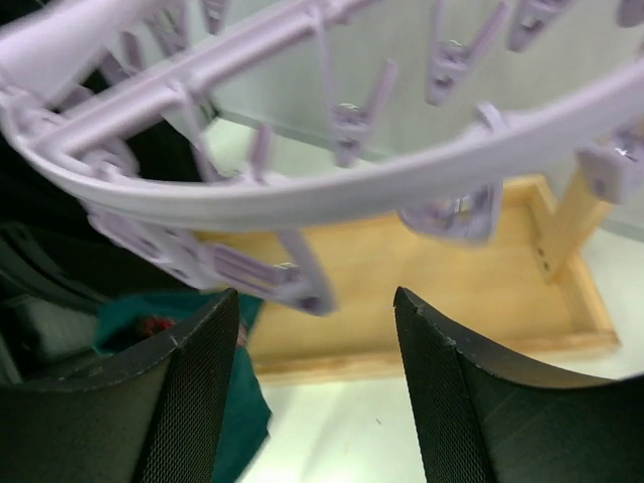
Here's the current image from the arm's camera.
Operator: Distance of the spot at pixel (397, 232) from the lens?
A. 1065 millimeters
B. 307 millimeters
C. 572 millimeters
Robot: C
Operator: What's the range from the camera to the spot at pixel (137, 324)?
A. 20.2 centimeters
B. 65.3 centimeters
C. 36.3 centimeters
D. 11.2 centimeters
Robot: A
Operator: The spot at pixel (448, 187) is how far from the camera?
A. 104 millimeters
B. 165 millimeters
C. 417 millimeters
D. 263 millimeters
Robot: A
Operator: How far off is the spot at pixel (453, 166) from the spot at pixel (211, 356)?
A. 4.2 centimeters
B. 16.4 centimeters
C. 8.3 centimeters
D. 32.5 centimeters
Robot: C
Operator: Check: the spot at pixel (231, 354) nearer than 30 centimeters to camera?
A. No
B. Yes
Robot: B
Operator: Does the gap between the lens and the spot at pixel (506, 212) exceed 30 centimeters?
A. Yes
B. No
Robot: A
